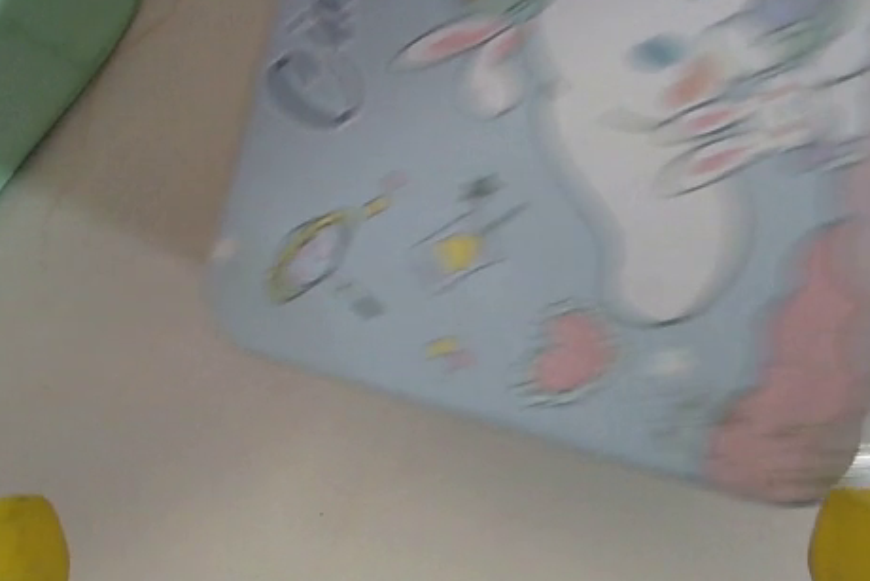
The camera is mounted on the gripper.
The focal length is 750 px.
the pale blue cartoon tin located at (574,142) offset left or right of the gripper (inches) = right by 1.0
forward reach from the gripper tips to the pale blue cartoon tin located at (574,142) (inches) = 2.5
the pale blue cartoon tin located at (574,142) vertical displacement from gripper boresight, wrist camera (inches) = up by 1.2
